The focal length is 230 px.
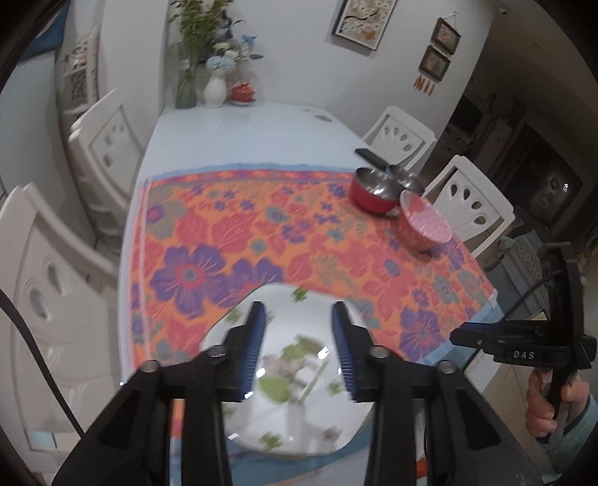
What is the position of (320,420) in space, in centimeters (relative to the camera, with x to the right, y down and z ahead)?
(2.5, 17.6, 18.9)

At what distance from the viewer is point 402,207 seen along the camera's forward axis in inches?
16.28

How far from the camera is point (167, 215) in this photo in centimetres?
34.4

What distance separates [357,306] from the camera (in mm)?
326

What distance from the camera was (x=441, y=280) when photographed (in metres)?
0.412

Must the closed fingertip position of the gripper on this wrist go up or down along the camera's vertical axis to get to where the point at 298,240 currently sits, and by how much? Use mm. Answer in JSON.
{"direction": "up", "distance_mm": 51}

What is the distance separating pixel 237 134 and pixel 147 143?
364 mm

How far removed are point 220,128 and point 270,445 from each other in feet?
2.490

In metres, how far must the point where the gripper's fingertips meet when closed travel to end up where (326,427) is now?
0.155

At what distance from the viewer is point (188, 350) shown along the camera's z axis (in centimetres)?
22.5

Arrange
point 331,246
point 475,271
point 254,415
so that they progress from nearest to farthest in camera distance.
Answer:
point 254,415 < point 331,246 < point 475,271

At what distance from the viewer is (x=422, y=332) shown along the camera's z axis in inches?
12.54

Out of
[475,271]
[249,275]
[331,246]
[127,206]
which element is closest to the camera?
[249,275]

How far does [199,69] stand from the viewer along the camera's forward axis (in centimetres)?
62.1

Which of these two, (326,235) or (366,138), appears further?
(366,138)

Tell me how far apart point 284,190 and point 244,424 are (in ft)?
1.343

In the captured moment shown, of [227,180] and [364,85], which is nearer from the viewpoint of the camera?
[227,180]

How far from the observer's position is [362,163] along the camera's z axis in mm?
677

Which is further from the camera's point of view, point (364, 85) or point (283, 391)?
point (364, 85)

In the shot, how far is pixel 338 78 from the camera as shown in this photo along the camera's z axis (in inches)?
35.55

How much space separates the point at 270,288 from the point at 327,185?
33.7 centimetres

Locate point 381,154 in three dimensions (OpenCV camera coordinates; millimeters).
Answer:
(417, -470, 1009)

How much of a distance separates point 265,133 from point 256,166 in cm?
23.3

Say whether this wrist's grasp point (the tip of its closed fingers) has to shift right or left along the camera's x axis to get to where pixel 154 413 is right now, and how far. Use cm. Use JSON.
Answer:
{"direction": "left", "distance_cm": 4.3}

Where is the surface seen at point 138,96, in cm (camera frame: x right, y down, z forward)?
(-54.6, -52.9, 51.9)

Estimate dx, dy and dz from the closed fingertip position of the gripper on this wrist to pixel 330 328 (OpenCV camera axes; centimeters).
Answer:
(4.0, 6.0, 13.2)

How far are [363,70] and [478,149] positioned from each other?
15.552 feet
